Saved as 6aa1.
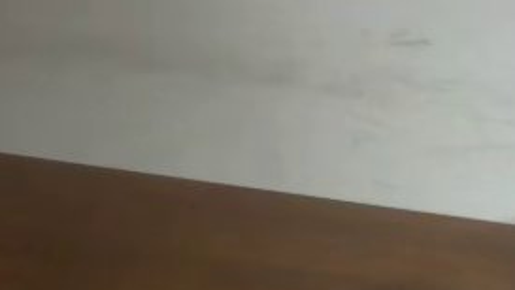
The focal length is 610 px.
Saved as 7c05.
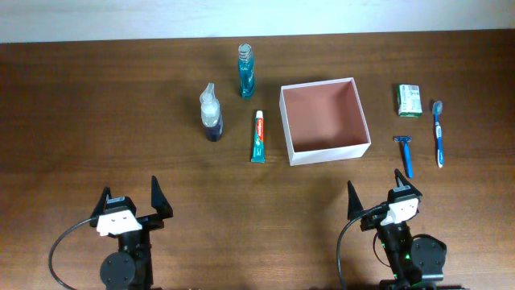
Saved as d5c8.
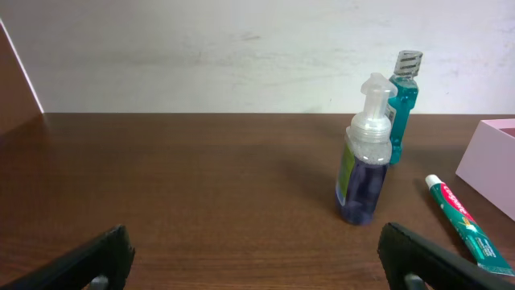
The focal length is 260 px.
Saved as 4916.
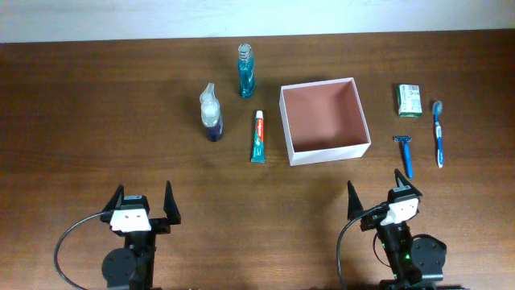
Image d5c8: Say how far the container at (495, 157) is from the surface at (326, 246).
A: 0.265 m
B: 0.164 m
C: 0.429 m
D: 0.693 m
A
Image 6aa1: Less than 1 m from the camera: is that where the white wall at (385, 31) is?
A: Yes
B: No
A
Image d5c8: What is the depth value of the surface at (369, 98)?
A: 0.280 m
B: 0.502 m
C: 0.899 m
A
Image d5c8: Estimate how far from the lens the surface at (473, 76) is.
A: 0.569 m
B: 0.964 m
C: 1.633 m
A
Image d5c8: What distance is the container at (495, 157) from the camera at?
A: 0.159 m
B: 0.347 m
B
